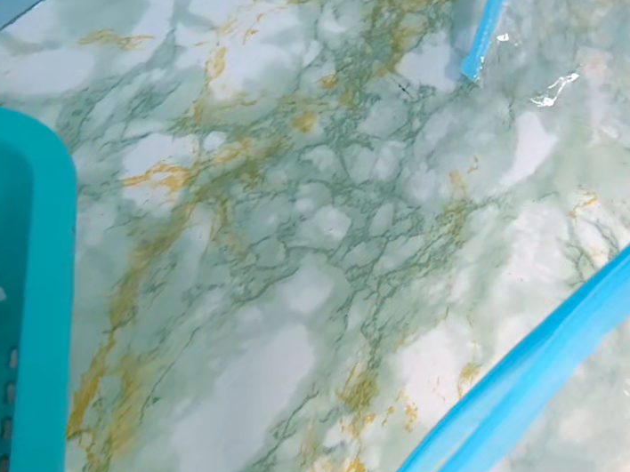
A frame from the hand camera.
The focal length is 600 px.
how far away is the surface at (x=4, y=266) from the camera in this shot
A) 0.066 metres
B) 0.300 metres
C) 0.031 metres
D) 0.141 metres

B

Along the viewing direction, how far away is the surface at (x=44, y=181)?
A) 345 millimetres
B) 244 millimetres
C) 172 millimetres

B

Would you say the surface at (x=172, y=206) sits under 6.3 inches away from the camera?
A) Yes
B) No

B

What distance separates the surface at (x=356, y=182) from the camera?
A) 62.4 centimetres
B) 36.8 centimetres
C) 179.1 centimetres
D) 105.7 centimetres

B

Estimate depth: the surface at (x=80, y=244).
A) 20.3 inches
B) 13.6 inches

B

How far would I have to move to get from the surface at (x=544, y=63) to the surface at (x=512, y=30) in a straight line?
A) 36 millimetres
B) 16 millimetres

A

